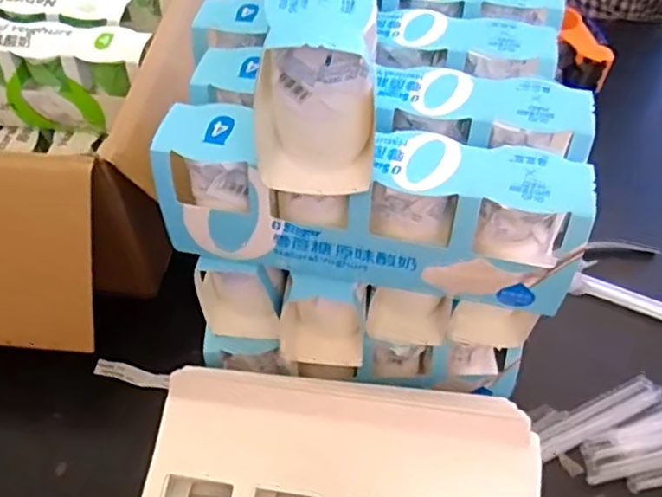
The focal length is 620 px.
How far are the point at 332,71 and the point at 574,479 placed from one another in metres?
0.431

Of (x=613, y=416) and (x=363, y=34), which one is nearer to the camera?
(x=363, y=34)

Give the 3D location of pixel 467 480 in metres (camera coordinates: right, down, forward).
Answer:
(0.098, 0.166, 0.441)

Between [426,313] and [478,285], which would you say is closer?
[478,285]

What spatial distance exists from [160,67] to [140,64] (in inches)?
0.73

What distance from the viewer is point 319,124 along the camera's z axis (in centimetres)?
33.2

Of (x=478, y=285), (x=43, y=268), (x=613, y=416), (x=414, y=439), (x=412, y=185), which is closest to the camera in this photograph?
(x=412, y=185)

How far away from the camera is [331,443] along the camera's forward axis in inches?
17.92

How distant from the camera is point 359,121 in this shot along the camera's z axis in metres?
0.333

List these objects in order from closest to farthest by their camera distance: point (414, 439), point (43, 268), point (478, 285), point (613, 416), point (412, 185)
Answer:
point (412, 185) → point (478, 285) → point (414, 439) → point (43, 268) → point (613, 416)

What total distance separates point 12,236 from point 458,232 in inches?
14.04

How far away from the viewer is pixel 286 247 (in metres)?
0.418

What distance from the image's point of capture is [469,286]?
0.405m

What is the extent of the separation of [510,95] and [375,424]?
0.829ft

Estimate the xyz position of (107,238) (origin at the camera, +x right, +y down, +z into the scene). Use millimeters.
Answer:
(-206, -9, 577)

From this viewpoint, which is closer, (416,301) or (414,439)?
(414,439)

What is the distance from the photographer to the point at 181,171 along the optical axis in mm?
399

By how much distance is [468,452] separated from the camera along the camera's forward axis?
44.7 cm

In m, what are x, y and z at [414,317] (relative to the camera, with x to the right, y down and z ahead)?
(0.072, 0.059, 0.531)

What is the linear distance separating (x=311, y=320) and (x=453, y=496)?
0.173m

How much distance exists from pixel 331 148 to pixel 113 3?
0.411 m

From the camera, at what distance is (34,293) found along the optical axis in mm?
516

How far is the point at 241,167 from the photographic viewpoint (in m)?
0.384
